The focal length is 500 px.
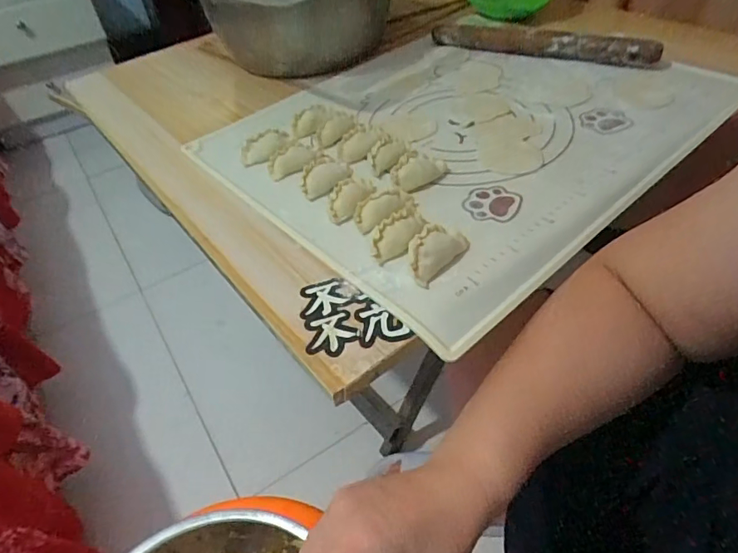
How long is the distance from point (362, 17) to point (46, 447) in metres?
0.768

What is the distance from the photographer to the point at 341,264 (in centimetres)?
39.7

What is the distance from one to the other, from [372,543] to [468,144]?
384 mm

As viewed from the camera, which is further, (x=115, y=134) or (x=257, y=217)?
(x=115, y=134)

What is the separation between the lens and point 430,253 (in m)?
0.374

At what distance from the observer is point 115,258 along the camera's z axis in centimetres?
126.7

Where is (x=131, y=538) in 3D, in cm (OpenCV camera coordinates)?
(-43.6, 48.2, 91.3)

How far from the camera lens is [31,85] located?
1.633 m

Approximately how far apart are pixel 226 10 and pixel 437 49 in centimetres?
28.6

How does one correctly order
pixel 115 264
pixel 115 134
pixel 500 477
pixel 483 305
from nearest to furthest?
pixel 500 477 < pixel 483 305 < pixel 115 134 < pixel 115 264

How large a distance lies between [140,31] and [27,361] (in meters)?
1.786

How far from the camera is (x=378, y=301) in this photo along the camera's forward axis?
0.364 meters

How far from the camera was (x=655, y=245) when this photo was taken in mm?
341

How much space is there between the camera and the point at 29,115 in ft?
5.513

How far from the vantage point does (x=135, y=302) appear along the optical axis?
1.179 metres

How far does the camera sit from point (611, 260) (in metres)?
0.358

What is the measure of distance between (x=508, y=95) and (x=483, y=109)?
1.77 inches

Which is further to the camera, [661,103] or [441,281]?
[661,103]

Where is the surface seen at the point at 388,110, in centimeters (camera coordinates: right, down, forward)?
(2.2, -19.0, 56.9)

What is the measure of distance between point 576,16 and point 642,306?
23.62 inches

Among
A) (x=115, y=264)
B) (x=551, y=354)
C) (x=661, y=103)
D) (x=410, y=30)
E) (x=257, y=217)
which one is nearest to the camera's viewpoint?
(x=551, y=354)

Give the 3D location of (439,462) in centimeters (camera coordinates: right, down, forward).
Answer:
(4.2, 11.1, 29.7)

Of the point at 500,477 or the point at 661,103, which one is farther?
the point at 661,103
